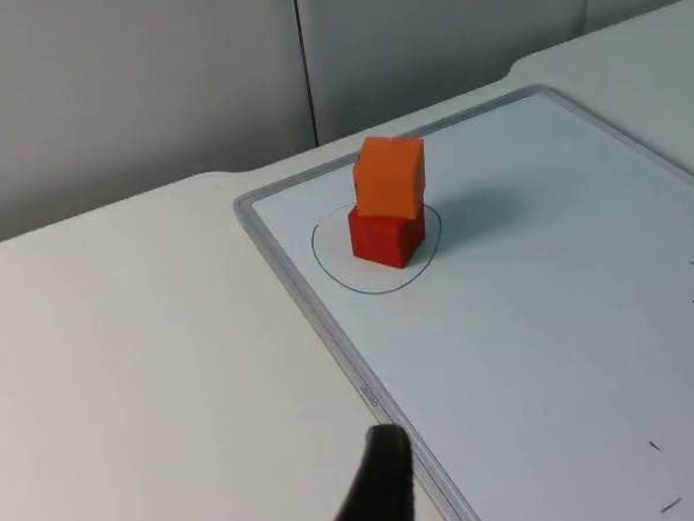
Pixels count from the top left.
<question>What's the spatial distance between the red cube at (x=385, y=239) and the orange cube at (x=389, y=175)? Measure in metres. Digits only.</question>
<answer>0.064</answer>
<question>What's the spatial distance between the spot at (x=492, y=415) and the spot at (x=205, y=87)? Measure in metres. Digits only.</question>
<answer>0.482</answer>
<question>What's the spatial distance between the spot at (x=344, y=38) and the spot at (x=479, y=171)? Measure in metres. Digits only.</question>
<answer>0.231</answer>
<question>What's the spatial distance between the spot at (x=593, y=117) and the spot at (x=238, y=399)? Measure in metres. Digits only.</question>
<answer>0.489</answer>
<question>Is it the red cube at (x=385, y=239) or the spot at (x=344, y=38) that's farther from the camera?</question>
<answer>spot at (x=344, y=38)</answer>
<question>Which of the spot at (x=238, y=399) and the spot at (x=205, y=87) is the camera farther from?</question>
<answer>spot at (x=205, y=87)</answer>
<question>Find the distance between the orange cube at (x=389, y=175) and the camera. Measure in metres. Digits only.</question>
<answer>0.573</answer>
